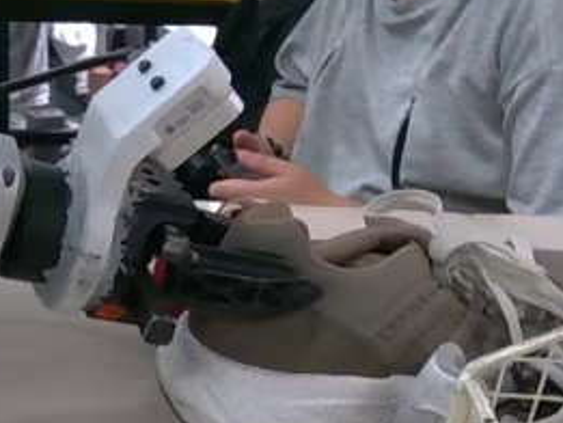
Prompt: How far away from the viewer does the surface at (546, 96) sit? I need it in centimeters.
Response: 82.4

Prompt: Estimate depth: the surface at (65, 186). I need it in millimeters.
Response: 336

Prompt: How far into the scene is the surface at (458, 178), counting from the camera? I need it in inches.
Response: 34.5

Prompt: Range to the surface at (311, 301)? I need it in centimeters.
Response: 36.5

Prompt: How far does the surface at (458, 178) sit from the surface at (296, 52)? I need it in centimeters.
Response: 29.1

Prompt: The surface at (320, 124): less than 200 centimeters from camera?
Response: Yes

